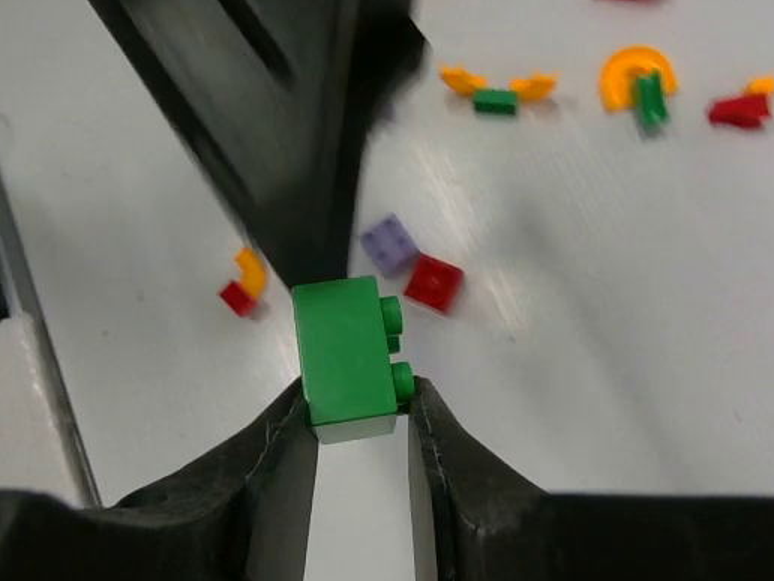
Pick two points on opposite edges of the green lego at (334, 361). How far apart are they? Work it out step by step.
Actual size ~ 1.9 cm
Edge pixels: (300, 366), (389, 353)
Apparent size = sqrt((389 - 300)**2 + (366 - 353)**2) = 90 px
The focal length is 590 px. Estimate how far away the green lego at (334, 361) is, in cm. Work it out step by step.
Depth = focal length * actual size / apparent size = 590 * 1.9 / 90 = 12.5 cm
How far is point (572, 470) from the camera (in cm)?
37.1
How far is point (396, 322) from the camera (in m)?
0.136
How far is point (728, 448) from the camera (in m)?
0.356
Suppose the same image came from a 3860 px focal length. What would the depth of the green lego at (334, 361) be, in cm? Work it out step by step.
Depth = focal length * actual size / apparent size = 3860 * 1.9 / 90 = 81.5 cm
